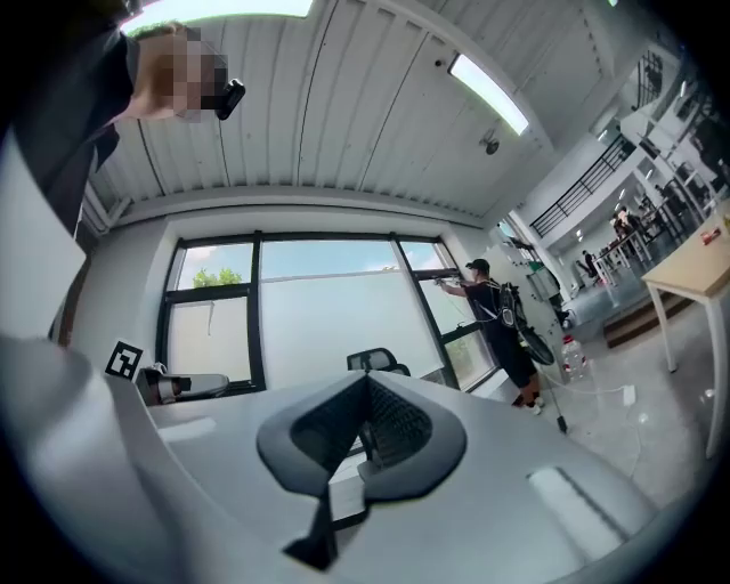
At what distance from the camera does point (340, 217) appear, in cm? about 179.2 cm
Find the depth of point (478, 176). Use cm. about 200.0 cm
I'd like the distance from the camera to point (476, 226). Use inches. about 107.5 in
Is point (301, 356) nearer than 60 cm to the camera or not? no
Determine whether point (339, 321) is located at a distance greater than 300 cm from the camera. no
